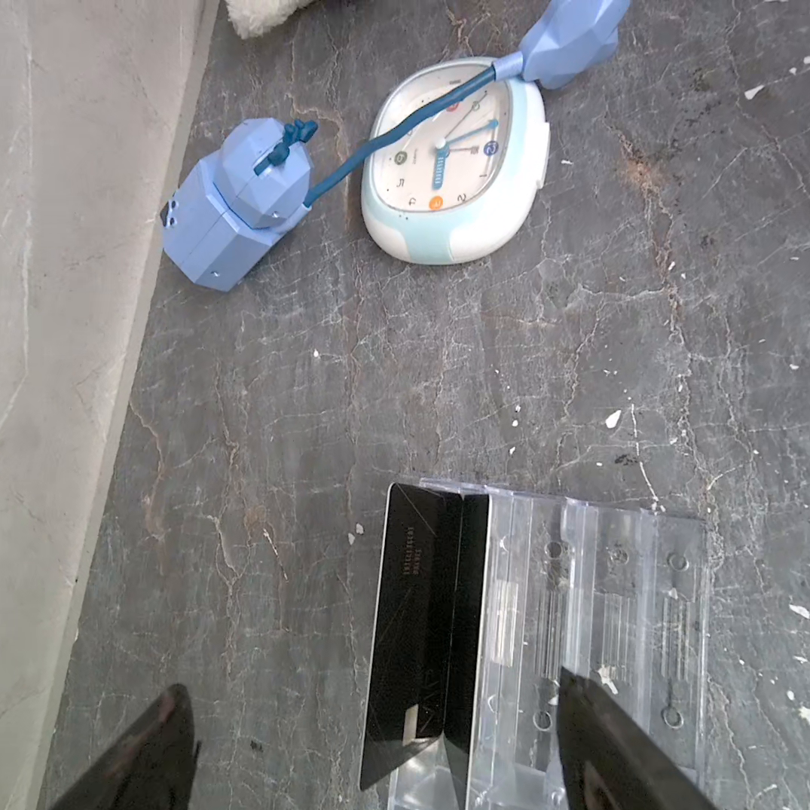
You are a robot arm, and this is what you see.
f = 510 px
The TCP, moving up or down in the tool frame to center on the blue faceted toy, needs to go 0.06m up.
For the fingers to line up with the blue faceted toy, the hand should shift 0.08m to the left.
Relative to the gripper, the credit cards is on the right.
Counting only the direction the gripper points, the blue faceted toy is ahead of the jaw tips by 0.25m.
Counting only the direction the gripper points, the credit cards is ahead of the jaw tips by 0.07m.
